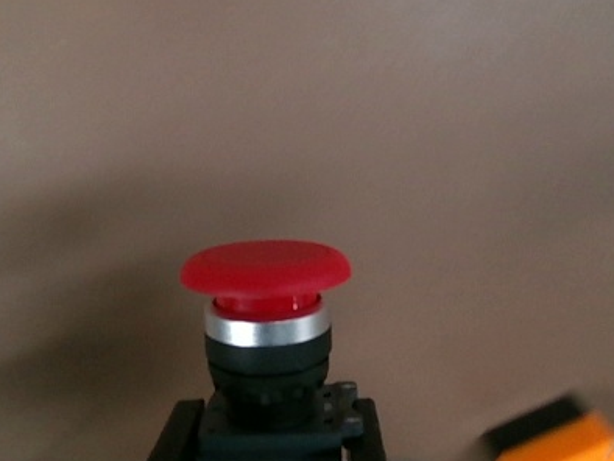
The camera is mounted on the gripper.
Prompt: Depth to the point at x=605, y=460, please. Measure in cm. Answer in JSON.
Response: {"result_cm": 36.8}

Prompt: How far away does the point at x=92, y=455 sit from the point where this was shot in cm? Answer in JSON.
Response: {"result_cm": 43.3}

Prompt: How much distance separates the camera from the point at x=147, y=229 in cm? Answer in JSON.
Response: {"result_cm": 39.8}

